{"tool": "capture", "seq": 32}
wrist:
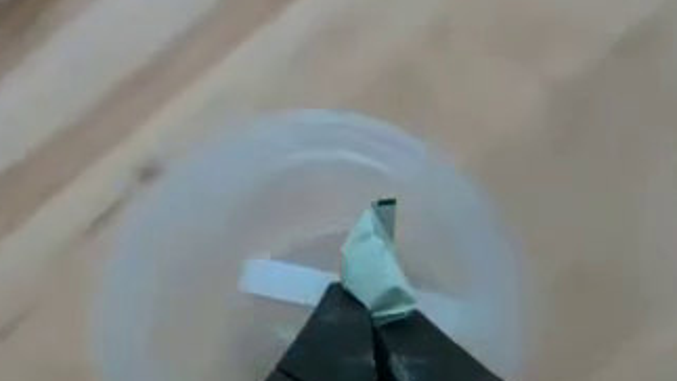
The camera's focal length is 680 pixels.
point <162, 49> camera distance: 263 mm.
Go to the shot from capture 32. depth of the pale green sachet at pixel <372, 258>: 103 mm.
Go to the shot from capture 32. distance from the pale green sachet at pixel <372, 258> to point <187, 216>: 149 mm.
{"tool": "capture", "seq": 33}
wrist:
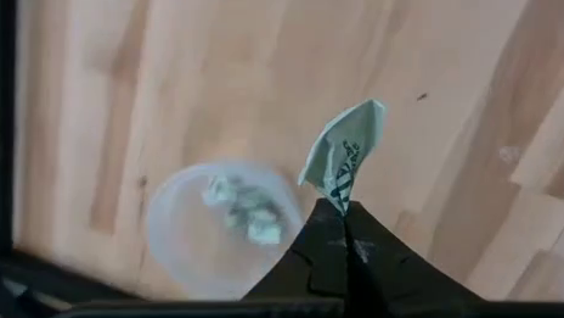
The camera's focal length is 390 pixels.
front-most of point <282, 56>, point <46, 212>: Point <282, 56>.
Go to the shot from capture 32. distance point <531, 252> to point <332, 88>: 89 mm.
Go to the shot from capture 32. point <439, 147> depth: 231 mm.
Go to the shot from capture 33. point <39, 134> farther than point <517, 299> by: 46 mm.
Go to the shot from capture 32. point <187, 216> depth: 240 mm.
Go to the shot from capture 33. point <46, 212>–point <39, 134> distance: 74 mm.
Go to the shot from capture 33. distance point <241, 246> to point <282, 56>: 156 mm.
